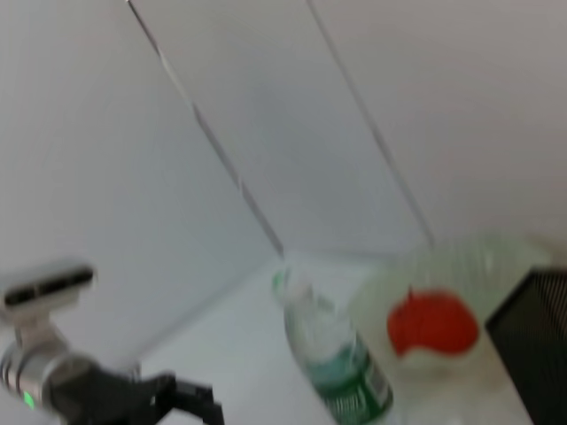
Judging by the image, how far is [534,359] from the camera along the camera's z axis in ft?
1.17

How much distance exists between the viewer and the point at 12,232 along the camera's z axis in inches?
32.52

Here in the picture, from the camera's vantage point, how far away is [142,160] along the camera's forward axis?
2.999 ft

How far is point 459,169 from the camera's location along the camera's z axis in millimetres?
582

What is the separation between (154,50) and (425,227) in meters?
0.56

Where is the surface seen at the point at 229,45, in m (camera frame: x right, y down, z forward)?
(-0.087, -0.243, 0.776)

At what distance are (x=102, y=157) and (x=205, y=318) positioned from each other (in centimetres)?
32.8

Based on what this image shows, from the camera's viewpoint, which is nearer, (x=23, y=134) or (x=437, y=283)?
(x=437, y=283)

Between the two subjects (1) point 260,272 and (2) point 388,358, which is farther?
(1) point 260,272

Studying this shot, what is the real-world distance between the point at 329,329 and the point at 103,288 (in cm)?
56.0

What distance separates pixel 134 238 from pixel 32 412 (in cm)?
31.0

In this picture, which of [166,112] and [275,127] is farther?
[166,112]

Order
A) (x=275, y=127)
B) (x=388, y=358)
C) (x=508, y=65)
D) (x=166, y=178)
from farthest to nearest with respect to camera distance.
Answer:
1. (x=166, y=178)
2. (x=275, y=127)
3. (x=388, y=358)
4. (x=508, y=65)

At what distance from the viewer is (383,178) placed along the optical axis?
687 millimetres

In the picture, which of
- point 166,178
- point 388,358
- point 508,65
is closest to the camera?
point 508,65

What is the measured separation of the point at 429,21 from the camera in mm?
508

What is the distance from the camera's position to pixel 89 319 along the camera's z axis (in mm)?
883

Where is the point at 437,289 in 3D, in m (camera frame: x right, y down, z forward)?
(0.171, 0.088, 0.623)

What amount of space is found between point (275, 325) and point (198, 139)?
0.37 meters

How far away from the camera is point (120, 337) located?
90.8 centimetres

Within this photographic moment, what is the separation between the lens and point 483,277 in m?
0.60

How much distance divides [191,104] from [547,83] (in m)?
0.64

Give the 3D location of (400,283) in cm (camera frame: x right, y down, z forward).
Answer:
(13.1, 8.2, 63.1)
